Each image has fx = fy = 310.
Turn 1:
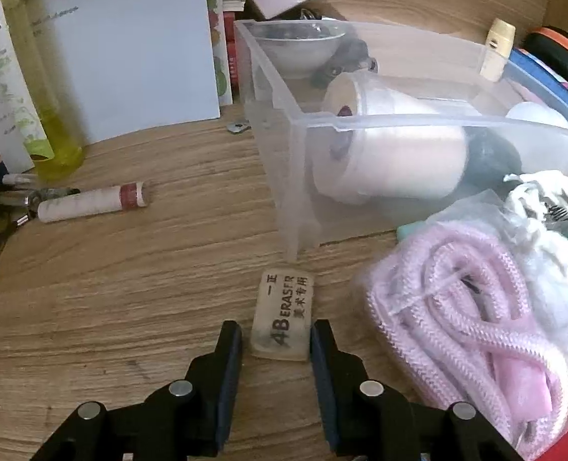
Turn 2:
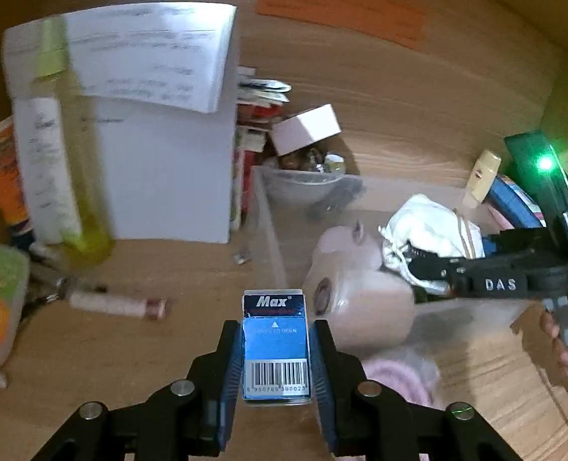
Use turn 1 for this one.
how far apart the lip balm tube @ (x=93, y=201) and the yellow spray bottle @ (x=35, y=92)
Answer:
Approx. 4.0 inches
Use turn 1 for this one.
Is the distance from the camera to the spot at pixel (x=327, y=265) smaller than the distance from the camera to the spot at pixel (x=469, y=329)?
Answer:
Nope
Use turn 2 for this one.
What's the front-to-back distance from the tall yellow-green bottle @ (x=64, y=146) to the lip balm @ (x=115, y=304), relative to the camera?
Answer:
Approx. 1.2 inches
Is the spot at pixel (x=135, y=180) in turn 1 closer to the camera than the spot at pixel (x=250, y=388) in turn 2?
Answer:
Nope
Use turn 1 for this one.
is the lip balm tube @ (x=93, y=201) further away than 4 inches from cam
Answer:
Yep
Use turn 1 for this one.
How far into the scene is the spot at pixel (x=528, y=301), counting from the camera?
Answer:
Approx. 3.9 inches
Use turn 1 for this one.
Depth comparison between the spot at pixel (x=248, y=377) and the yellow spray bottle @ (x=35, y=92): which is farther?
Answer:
The yellow spray bottle @ (x=35, y=92)
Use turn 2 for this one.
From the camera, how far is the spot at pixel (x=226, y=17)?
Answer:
Approx. 5.6 inches
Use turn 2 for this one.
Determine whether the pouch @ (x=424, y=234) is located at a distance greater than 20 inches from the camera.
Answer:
Nope
